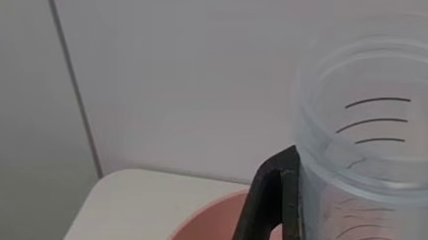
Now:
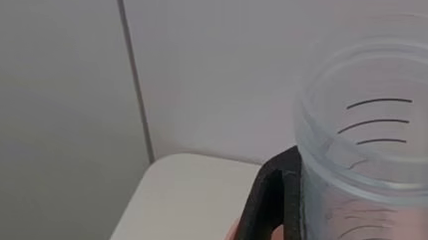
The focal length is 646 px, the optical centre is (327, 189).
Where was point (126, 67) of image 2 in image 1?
[67, 83]
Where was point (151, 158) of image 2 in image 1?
[99, 173]
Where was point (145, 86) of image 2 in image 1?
[88, 101]
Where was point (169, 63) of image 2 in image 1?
[109, 78]
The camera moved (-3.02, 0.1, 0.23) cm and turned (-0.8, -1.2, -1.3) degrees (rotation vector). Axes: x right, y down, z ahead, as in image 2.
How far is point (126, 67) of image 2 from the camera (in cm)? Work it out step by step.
Same point in image 1: (67, 83)
Lens distortion: small
With the camera's turn undone = (67, 83) rotated by (0.8, 1.2, 1.3) degrees = (85, 69)
Parallax in x = 85 - 126 = -41 px
Pixels from centre = 85 - 327 = -242 px
Depth = (focal length * move right - pixels from centre * move ahead) / parallax = (646 * (-3.02) - (-242) * 0.23) / (-41) = (-1950.92 - (-55.66)) / (-41) = -1895.26 / (-41) = 46.2 cm
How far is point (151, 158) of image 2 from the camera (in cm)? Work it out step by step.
Same point in image 1: (99, 173)
Lens distortion: small
With the camera's turn undone = (99, 173) rotated by (0.8, 1.2, 1.3) degrees = (115, 159)
Parallax in x = 115 - 151 = -36 px
Pixels from centre = 115 - 327 = -212 px
Depth = (focal length * move right - pixels from centre * move ahead) / parallax = (646 * (-3.02) - (-212) * 0.23) / (-36) = (-1950.92 - (-48.76)) / (-36) = -1902.16 / (-36) = 52.8 cm
